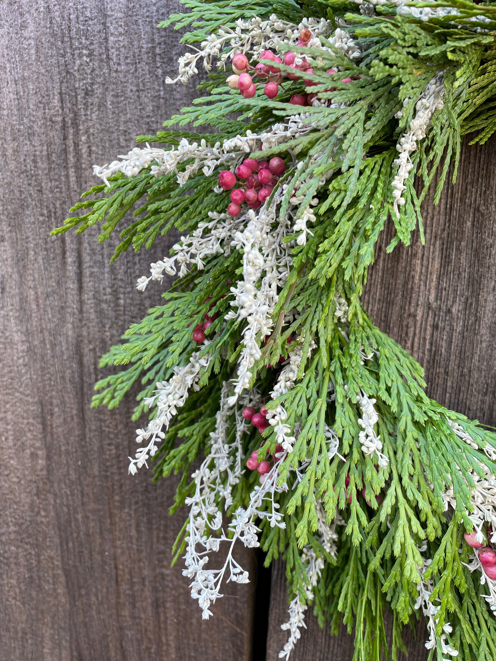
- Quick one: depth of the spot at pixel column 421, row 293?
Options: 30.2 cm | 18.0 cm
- 30.2 cm
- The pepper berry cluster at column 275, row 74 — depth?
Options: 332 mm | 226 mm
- 226 mm
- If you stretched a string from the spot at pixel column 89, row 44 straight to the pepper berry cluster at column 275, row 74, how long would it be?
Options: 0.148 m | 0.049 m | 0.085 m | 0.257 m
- 0.148 m
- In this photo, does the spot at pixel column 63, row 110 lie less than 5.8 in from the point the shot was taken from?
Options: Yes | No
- No
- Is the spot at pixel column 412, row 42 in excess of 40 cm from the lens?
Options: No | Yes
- No
